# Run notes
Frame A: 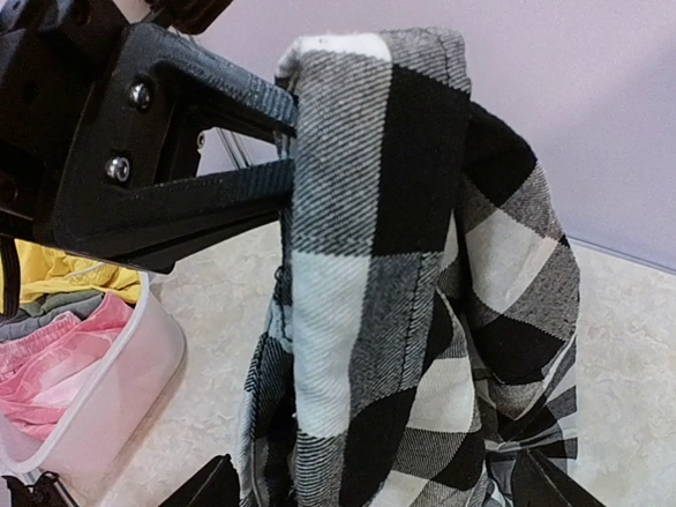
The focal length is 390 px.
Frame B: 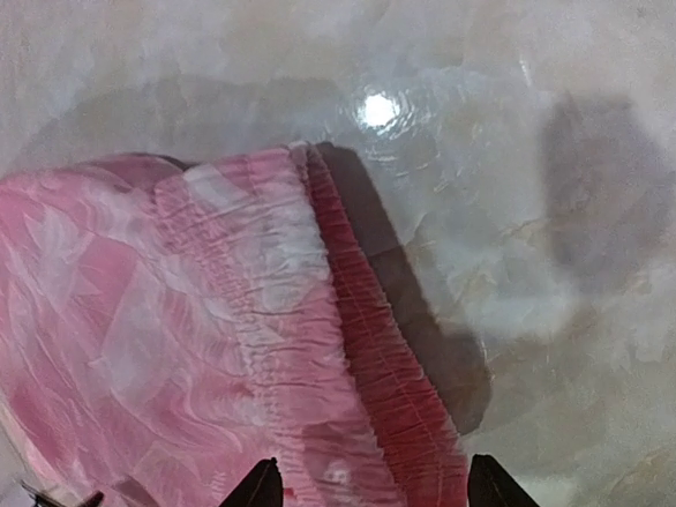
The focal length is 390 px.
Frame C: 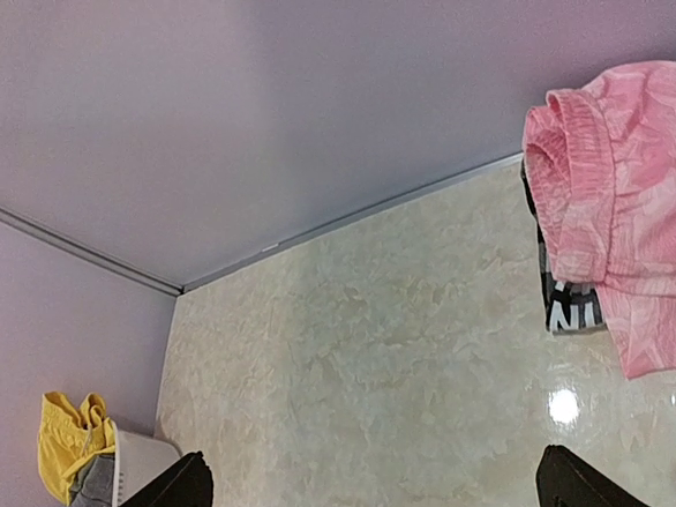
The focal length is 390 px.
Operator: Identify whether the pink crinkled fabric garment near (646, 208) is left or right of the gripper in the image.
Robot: right
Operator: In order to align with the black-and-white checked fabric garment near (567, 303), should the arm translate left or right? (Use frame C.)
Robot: right
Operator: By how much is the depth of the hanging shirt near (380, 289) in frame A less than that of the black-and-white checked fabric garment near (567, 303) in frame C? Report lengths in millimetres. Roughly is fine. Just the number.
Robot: 227
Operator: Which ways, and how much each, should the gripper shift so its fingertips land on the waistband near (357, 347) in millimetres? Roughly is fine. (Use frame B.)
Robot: left by 5 / up by 9 / forward by 49
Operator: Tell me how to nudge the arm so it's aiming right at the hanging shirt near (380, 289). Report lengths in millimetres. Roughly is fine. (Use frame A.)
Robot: right by 1 / up by 51
